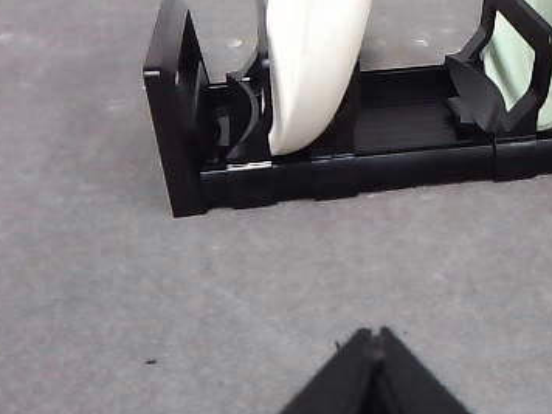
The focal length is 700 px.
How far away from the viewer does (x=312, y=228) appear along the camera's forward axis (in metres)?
0.34

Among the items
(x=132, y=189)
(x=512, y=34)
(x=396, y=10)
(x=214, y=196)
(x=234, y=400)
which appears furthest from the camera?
(x=396, y=10)

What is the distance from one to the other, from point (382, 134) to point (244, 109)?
8.2 centimetres

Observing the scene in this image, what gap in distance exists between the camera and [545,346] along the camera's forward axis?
0.874 ft

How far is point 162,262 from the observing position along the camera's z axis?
0.34m

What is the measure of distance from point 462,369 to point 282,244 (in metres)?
0.11

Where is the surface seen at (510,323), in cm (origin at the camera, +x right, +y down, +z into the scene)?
(9.6, 4.8, 27.9)

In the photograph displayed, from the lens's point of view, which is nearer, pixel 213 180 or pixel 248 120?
pixel 213 180

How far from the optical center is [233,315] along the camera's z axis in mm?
301

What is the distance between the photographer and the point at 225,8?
62.6cm

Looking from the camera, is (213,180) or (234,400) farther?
(213,180)

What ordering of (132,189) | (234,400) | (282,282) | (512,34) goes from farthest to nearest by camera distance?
(512,34) > (132,189) > (282,282) > (234,400)

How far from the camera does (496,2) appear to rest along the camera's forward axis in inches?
15.84

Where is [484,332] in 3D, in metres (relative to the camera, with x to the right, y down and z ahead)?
(0.084, 0.051, 0.276)

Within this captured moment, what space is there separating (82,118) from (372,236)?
22.3cm

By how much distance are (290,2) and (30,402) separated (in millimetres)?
267

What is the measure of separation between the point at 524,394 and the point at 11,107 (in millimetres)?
378

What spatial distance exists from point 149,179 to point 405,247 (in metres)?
0.15

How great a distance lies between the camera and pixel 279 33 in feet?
1.42

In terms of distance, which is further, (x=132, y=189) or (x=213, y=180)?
(x=132, y=189)

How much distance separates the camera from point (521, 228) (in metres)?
0.33

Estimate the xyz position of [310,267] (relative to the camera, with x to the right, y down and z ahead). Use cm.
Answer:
(1.6, 2.8, 32.2)

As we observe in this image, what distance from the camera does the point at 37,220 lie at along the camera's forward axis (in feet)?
1.23
